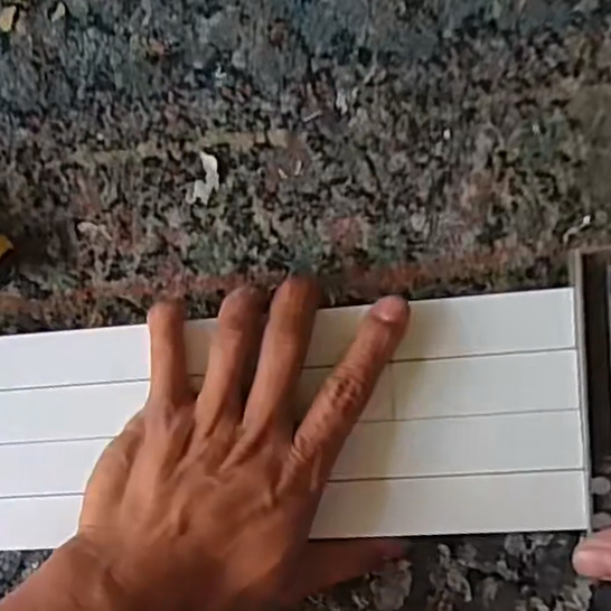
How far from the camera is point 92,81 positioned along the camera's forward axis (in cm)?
35.0

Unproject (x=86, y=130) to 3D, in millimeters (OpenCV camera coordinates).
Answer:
(-108, -84, 347)

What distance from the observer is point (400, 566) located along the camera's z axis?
0.330m

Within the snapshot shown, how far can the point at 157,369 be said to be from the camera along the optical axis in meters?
0.295

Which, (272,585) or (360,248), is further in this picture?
(360,248)

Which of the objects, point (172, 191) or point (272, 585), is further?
point (172, 191)

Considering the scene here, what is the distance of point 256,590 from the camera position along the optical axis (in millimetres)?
277

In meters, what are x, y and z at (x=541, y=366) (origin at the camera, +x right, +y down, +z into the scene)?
(0.096, 0.028, 0.323)

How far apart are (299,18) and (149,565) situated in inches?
10.02

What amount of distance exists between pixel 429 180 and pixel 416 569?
17.7cm

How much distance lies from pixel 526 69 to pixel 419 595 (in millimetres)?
239

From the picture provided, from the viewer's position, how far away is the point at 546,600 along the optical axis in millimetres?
329

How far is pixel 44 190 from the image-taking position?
0.344 m

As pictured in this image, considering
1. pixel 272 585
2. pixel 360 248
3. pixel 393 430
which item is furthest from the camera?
pixel 360 248

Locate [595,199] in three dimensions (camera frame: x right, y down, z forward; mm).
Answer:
(122, -42, 350)

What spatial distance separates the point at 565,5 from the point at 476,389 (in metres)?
0.172

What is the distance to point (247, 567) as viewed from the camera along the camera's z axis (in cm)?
27.2

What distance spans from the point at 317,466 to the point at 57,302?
15.3 cm

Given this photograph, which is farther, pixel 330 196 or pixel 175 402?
pixel 330 196

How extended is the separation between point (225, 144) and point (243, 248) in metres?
0.049

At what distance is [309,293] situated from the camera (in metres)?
0.304

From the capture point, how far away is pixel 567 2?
14.07 inches

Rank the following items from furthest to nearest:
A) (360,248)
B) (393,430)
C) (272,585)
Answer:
(360,248) → (393,430) → (272,585)
